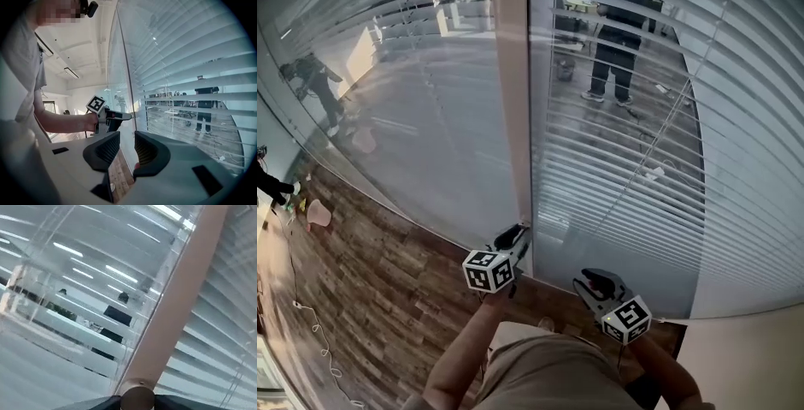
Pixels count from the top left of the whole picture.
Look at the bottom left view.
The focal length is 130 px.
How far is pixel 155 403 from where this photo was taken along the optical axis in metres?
0.083

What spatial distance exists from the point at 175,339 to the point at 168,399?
2.00 inches

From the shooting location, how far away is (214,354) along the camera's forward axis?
0.485 ft

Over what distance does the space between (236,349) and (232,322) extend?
0.152 feet

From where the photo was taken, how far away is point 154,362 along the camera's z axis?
0.100m

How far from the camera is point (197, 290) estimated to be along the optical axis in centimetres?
12.8

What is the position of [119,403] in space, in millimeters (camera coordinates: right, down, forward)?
(-8, 75, 84)

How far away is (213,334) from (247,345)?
8.9cm

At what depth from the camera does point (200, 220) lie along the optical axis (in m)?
0.126

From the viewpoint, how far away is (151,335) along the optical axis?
4.28 inches

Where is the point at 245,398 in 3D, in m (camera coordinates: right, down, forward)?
(0.229, 0.166, 0.155)

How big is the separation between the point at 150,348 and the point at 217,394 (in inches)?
6.33

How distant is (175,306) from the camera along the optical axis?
0.391ft

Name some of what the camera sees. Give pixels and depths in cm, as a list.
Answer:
- wand [137, 402]: 8.6 cm

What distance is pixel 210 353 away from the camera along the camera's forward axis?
147 mm
